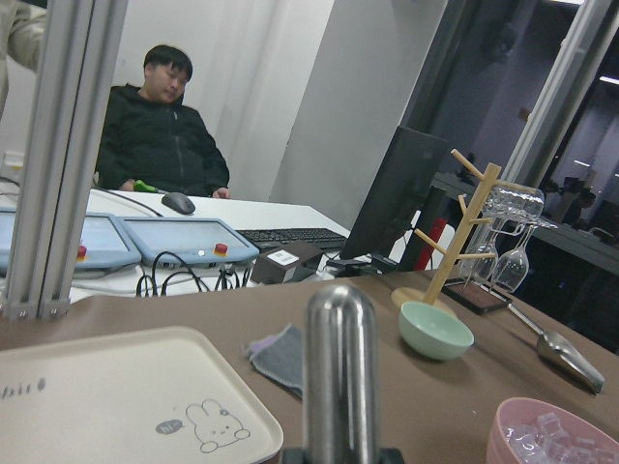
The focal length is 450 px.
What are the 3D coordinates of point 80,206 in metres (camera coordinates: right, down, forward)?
(-0.257, -0.032, 0.504)

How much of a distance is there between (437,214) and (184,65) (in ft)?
4.72

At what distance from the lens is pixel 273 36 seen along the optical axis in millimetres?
2378

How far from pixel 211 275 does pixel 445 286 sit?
57.3 centimetres

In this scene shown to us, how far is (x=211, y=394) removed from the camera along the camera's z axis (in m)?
0.51

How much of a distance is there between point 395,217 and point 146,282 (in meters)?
0.66

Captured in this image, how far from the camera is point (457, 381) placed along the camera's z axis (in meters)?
0.74

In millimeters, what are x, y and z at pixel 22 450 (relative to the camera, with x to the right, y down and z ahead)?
(-241, 182, 375)

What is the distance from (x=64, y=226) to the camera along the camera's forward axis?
50.3cm

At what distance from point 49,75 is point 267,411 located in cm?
41.2

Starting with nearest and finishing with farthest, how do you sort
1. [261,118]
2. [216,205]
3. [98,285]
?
[98,285] < [216,205] < [261,118]

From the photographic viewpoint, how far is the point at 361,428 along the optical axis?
12.5 cm

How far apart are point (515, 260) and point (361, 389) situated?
1.14 meters

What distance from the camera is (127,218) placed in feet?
3.52

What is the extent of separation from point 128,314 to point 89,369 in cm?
12.1

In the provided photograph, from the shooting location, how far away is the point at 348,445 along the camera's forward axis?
0.401 feet

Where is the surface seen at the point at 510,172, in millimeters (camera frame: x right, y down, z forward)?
(574, -178, 1290)

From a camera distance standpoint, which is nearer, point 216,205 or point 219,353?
point 219,353

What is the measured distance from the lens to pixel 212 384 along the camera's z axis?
53.0cm

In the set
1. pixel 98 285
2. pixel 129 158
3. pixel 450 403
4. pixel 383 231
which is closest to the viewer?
pixel 450 403

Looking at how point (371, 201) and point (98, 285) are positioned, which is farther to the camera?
point (371, 201)

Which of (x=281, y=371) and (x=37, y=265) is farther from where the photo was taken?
(x=281, y=371)

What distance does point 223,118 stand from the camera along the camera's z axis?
258.9 centimetres
